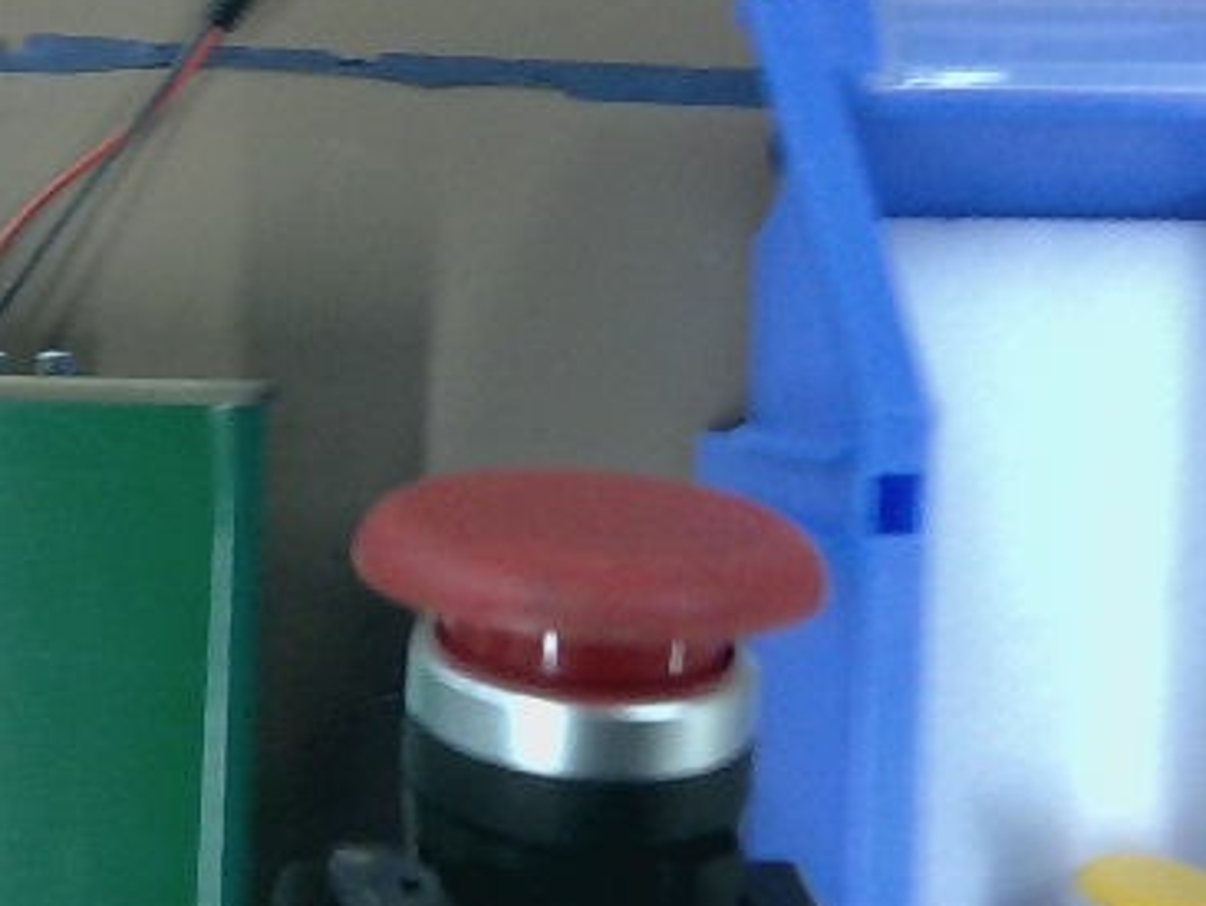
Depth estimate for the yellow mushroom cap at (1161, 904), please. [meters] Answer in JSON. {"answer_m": 0.35}
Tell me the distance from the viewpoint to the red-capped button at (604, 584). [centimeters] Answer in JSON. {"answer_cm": 13}
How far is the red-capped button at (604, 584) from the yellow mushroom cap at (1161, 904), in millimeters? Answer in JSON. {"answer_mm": 285}
